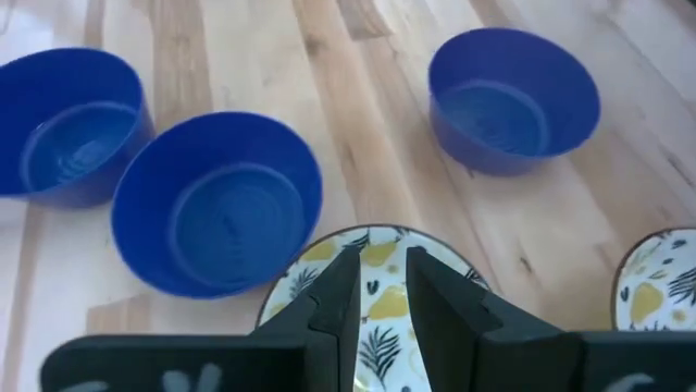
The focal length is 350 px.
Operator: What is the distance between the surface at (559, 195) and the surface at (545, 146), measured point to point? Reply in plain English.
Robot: About 0.039 meters apart.
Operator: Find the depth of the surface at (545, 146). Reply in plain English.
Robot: About 0.265 meters.
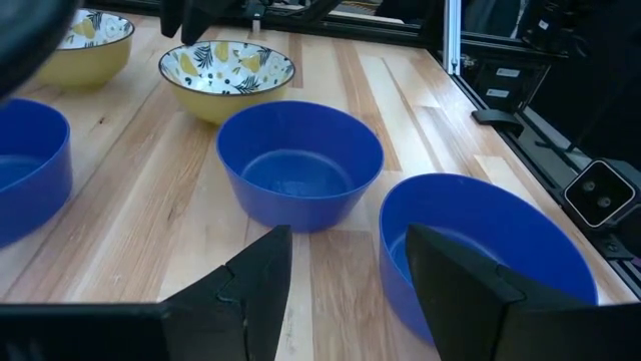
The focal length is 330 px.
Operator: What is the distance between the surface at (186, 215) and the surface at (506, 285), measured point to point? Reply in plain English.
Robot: About 0.217 meters apart.
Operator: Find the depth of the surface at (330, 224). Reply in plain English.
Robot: About 0.231 meters.
